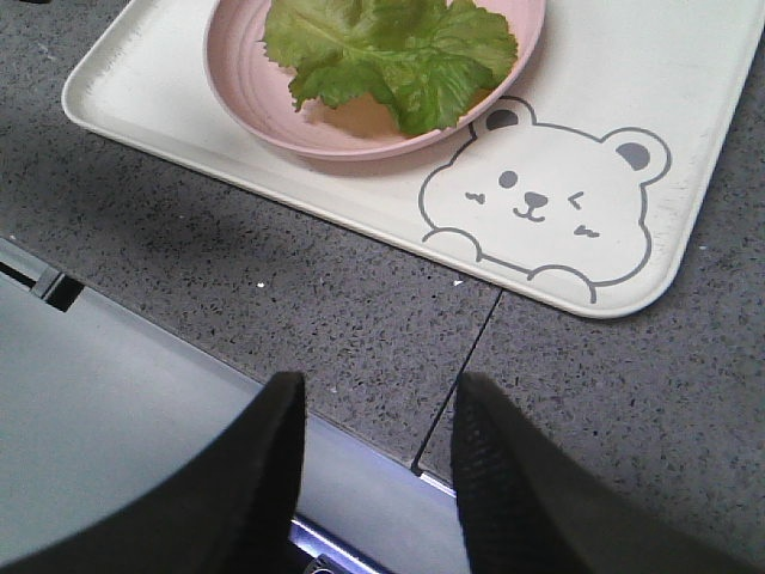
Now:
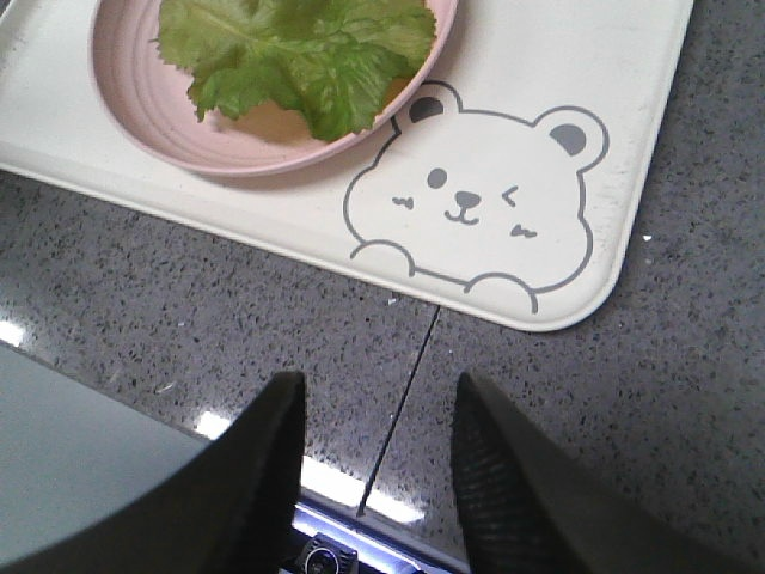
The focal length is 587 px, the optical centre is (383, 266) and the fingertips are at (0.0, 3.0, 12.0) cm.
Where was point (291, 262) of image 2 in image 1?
[366, 240]
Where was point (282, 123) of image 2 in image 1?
[369, 122]
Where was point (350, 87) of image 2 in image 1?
[440, 90]
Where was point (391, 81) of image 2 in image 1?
[476, 89]
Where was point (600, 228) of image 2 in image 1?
[659, 234]
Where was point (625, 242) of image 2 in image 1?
[683, 248]
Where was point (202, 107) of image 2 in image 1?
[302, 98]
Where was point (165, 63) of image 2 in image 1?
[269, 61]
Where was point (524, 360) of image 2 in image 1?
[579, 345]
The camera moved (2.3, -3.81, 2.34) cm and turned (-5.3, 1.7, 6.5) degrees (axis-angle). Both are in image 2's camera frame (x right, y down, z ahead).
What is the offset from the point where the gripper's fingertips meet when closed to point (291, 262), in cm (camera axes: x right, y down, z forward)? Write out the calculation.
In image 1: (366, 240)
Lens distortion: small
With the camera's turn undone = (366, 240) rotated by (5.3, -1.7, -6.5) degrees = (342, 188)
Shift in y = 188 - 262 = -74 px
Pixels from centre = 188 - 266 = -78 px
Depth = (focal length × move down - pixels from centre × move ahead) / shift = (587 × (-3.81) - (-78) × 2.34) / (-74) = (-2236.47 - (-182.52)) / (-74) = -2053.95 / (-74) = 27.8 cm
Right of the camera = (x - centre x) × depth / focal length = (291 - 383) × 27.8 / 587 = -4.4 cm
Down from the camera = (y - centre y) × depth / focal length = (262 - 266) × 27.8 / 587 = -0.2 cm
From the fingertips = (right, down, depth) - fingertips = (-4.4, -0.2, 27.8) - (0.0, 3.0, 12.0) = (-4.4, -3.2, 15.8) cm
Would closing now pinch that exact spot? no
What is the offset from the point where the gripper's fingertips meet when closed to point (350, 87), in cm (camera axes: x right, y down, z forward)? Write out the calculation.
In image 1: (440, 90)
Lens distortion: small
With the camera's turn undone = (440, 90) rotated by (5.3, -1.7, -6.5) degrees = (400, 25)
Shift in y = 25 - 87 = -62 px
Pixels from centre = 25 - 266 = -241 px
Depth = (focal length × move down - pixels from centre × move ahead) / shift = (587 × (-3.81) - (-241) × 2.34) / (-62) = (-2236.47 - (-563.94)) / (-62) = -1672.53 / (-62) = 27.0 cm
Right of the camera = (x - centre x) × depth / focal length = (350 - 383) × 27.0 / 587 = -1.5 cm
Down from the camera = (y - centre y) × depth / focal length = (87 - 266) × 27.0 / 587 = -8.2 cm
From the fingertips = (right, down, depth) - fingertips = (-1.5, -8.2, 27.0) - (0.0, 3.0, 12.0) = (-1.5, -11.2, 15.0) cm
Would closing now pinch that exact spot? no
